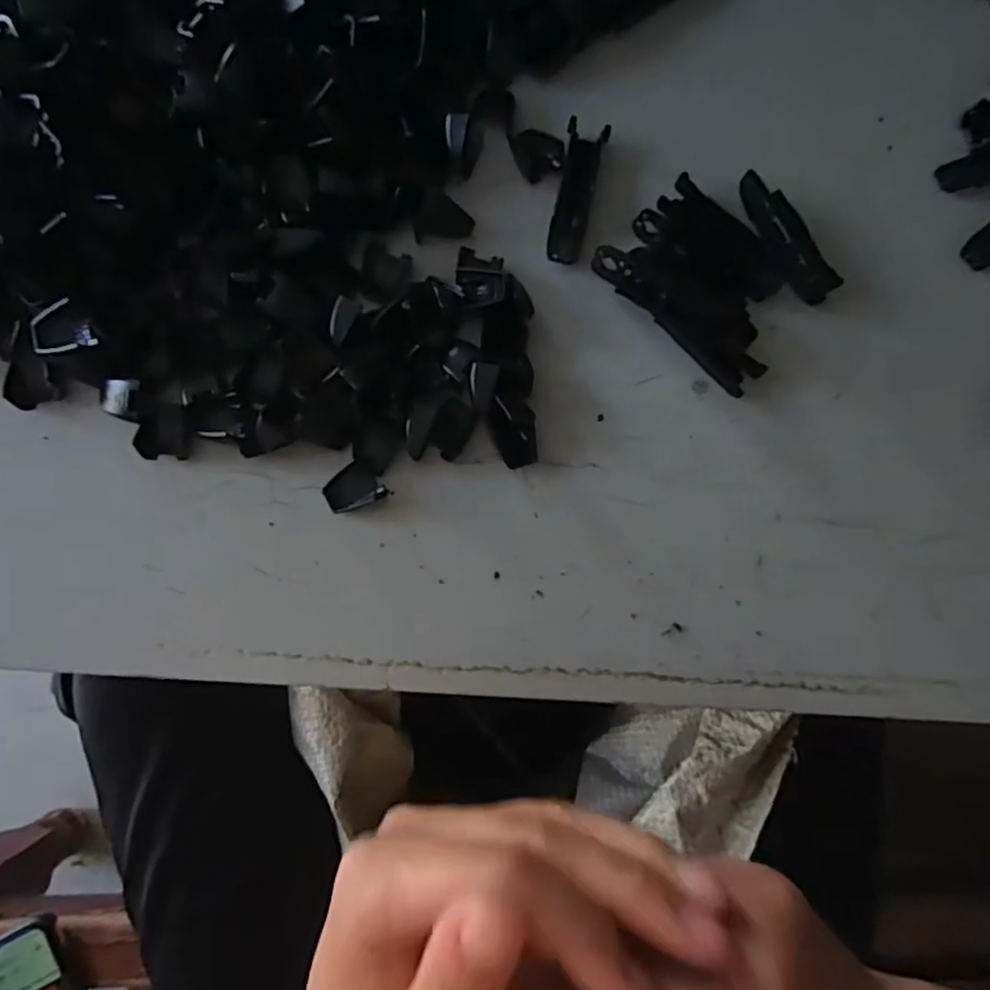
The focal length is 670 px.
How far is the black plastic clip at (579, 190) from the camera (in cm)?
29.5
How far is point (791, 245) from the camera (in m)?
0.287
